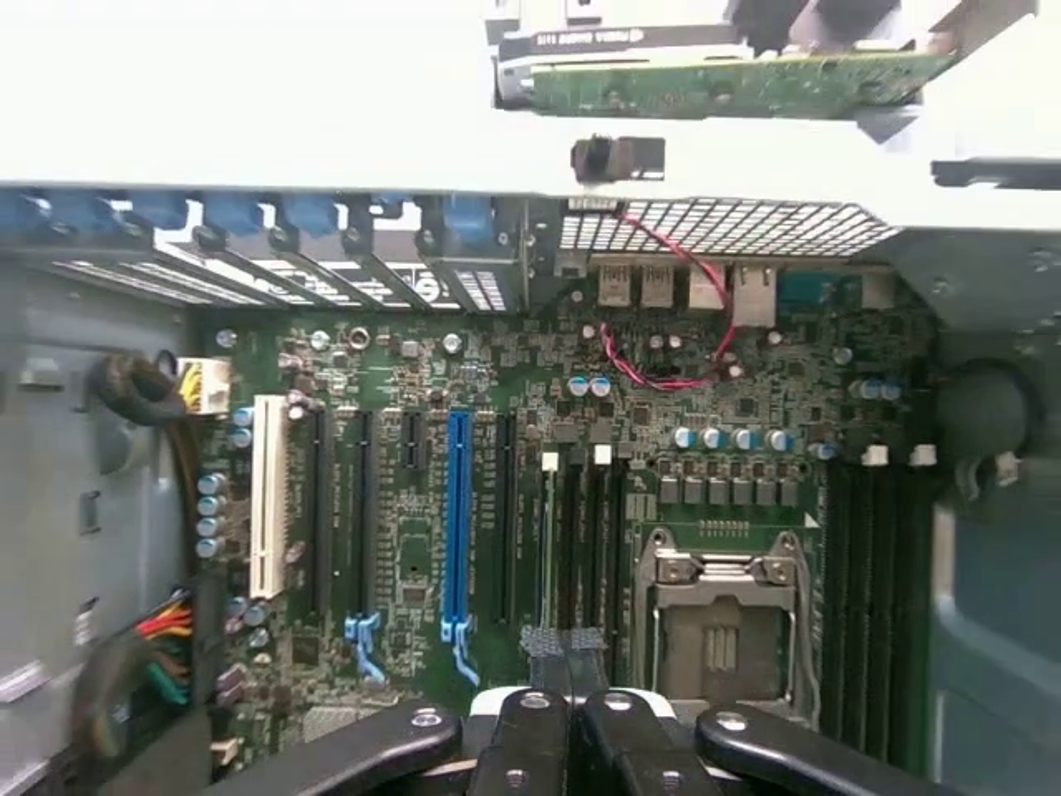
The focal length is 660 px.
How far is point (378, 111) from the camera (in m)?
0.14
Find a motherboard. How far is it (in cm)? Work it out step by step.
Position in the image: (455, 506)
Endpoints: (201, 534), (828, 488)
Span in pixels = √((828 - 201)² + (534 - 488)²) = 629 px
Actual span ≈ 27.5 cm
Distance from the camera = focal length · actual span / span in pixels = 660 · 27.5 / 629 = 28.9 cm
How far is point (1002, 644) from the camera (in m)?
0.25
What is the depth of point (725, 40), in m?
0.23
